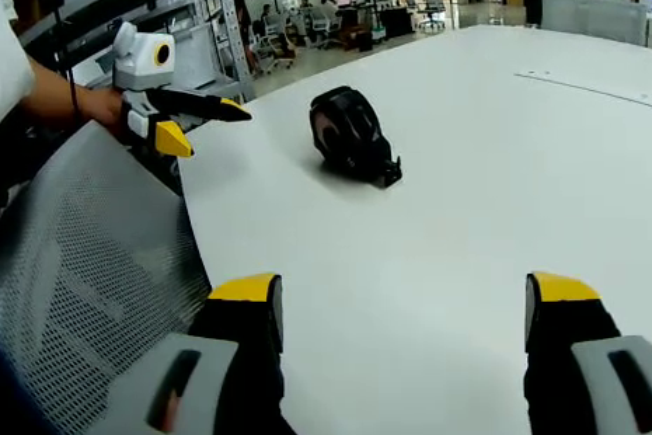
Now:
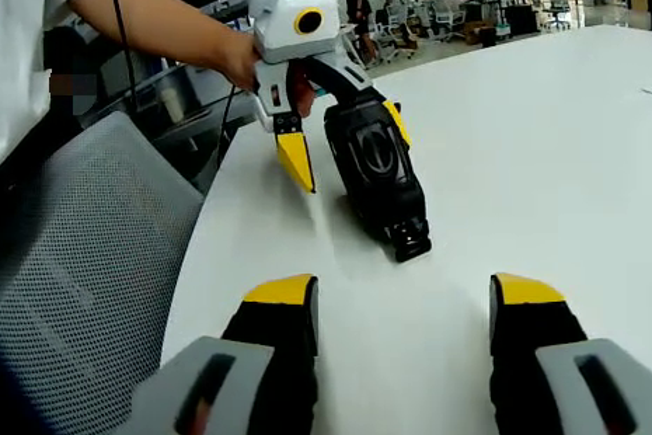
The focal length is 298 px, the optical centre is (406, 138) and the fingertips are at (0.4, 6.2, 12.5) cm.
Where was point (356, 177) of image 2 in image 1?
[348, 140]
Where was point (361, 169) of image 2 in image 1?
[355, 132]
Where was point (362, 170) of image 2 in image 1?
[355, 134]
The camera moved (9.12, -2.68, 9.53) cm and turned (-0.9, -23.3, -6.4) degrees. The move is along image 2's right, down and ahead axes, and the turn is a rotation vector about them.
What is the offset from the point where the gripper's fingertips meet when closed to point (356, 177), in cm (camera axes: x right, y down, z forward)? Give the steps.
In image 1: (348, 140)
Lens distortion: small
Without the rotation = (348, 140) rotated by (0.9, 23.3, 6.4) degrees = (471, 136)
Parallax in x = 471 - 356 = 115 px
Pixels from centre = 471 - 406 = 65 px
Depth = (focal length × move right - pixels from centre × move ahead) / parallax = (298 × 9.12 - 65 × 9.53) / 115 = (2717.76 - 619.45) / 115 = 2098.31 / 115 = 18.2 cm
Right of the camera = (x - centre x) × depth / focal length = (356 - 406) × 18.2 / 298 = -3.1 cm
Down from the camera = (y - centre y) × depth / focal length = (177 - 138) × 18.2 / 298 = 2.4 cm
Offset = (right, down, depth) - fingertips = (-3.1, 2.4, 18.2) - (0.4, 6.2, 12.5) = (-3.5, -3.8, 5.7) cm
Between the fingers? no
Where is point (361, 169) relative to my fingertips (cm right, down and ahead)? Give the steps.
In image 1: (355, 132)
Lens distortion: small
Without the rotation = (355, 132) rotated by (0.9, 23.3, 6.4) degrees = (479, 128)
Parallax in x = 479 - 361 = 118 px
Pixels from centre = 479 - 406 = 73 px
Depth = (focal length × move right - pixels from centre × move ahead) / parallax = (298 × 9.12 - 73 × 9.53) / 118 = (2717.76 - 695.69) / 118 = 2022.07 / 118 = 17.1 cm
Right of the camera = (x - centre x) × depth / focal length = (361 - 406) × 17.1 / 298 = -2.6 cm
Down from the camera = (y - centre y) × depth / focal length = (169 - 138) × 17.1 / 298 = 1.8 cm
Offset = (right, down, depth) - fingertips = (-2.6, 1.8, 17.1) - (0.4, 6.2, 12.5) = (-3.0, -4.4, 4.6) cm
Between the fingers? no
